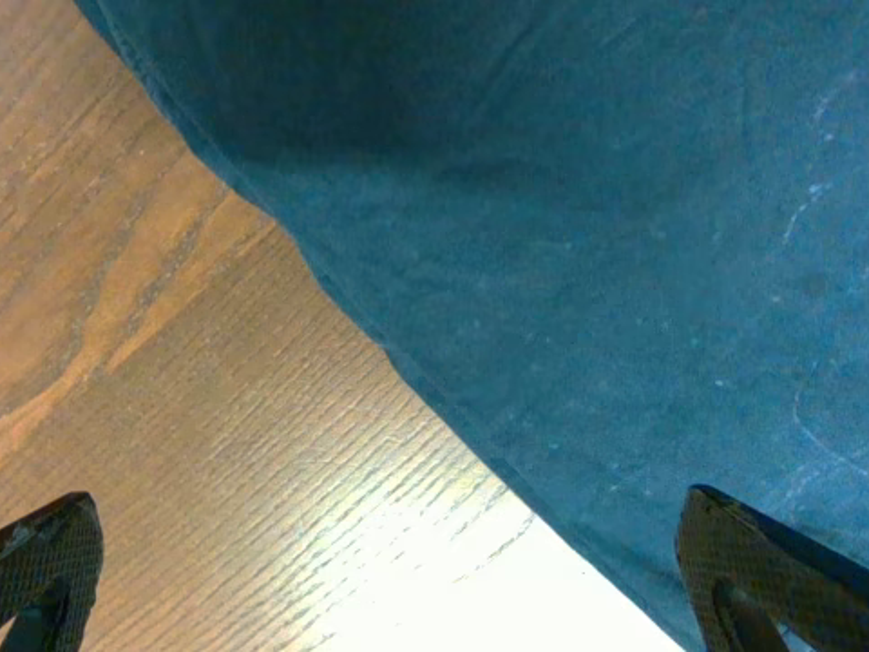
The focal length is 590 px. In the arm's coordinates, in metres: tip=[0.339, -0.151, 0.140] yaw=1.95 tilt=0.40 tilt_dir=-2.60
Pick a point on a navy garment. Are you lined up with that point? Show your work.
Navy garment: at (616, 198)
Spot straight below the gripper: (409, 394)
Offset right in the picture ≈ 0.077 m
Offset up in the picture ≈ 0.078 m
Picture right, in the arm's axes = (cos(yaw), sin(yaw)) = (cos(1.95), sin(1.95)) = (-0.370, 0.929)
Picture up, in the arm's axes = (-sin(yaw), cos(yaw)) = (-0.929, -0.370)
Move = offset right × picture right + offset up × picture up = 0.077 × (-0.370, 0.929) + 0.078 × (-0.929, -0.370) = (-0.101, 0.043) m
Goal = tip + move = (0.339, -0.151) + (-0.101, 0.043) = (0.238, -0.108) m
Distance to move = √((-0.101)² + 0.043²) = 0.110 m
Lined up (within 0.02 m)? 0.110 ≥ 0.02, so no
